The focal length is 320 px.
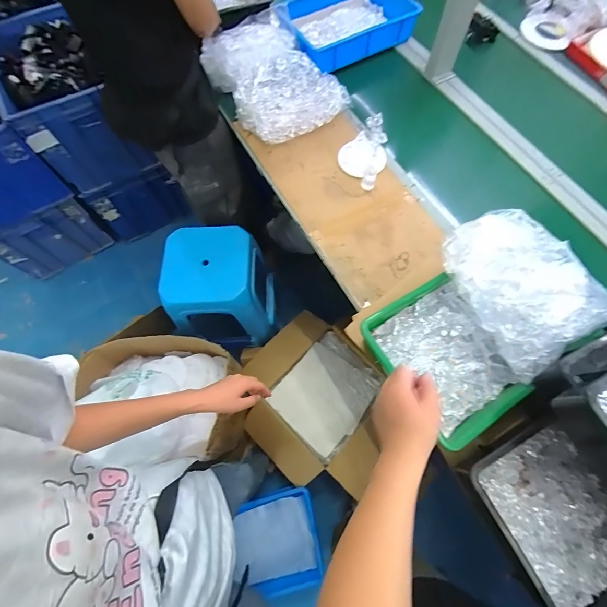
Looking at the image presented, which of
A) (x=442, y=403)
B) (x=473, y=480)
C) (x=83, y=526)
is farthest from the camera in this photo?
(x=442, y=403)

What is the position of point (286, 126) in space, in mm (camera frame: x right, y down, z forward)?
(-47, -497, 906)

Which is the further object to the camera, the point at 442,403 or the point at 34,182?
the point at 34,182

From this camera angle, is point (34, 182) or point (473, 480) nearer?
point (473, 480)

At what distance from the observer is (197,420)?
1.108 m

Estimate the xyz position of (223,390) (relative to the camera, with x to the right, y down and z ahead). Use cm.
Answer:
(-13.1, 14.4, 54.0)

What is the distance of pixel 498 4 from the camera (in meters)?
1.103

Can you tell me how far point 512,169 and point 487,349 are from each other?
41.94 inches

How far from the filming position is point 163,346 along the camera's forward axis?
1182mm

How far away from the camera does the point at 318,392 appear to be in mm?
1221

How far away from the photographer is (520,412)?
1.982 feet

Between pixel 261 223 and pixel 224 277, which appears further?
pixel 261 223

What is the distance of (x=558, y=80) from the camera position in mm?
1072

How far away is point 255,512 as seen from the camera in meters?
1.197

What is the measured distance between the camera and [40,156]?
3.948ft

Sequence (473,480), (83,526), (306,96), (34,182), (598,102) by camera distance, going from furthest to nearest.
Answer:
1. (34,182)
2. (598,102)
3. (306,96)
4. (473,480)
5. (83,526)

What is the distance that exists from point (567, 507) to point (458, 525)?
84.8cm

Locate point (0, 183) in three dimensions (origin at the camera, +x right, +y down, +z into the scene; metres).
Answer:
(-1.111, -0.441, 1.217)

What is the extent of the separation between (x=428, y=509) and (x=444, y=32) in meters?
1.704

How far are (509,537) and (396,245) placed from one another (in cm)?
61.6

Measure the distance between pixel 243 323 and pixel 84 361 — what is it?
21.63 inches

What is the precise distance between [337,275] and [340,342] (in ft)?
1.747

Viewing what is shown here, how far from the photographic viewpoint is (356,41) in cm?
99.4
